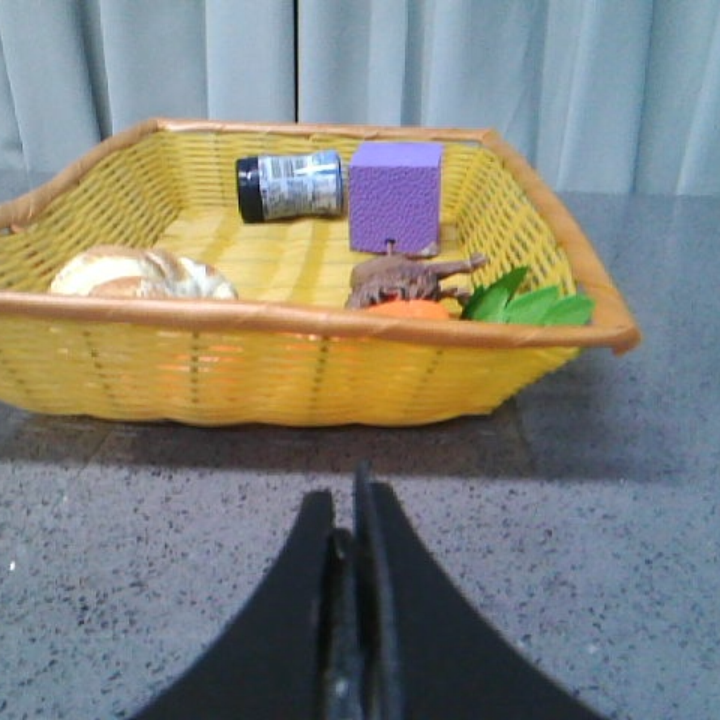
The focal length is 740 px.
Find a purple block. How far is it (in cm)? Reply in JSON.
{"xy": [395, 176], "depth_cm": 48.3}
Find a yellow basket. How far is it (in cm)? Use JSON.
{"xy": [278, 356], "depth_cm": 26.1}
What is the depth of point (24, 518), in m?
0.261
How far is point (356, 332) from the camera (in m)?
0.249
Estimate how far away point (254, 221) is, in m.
0.564
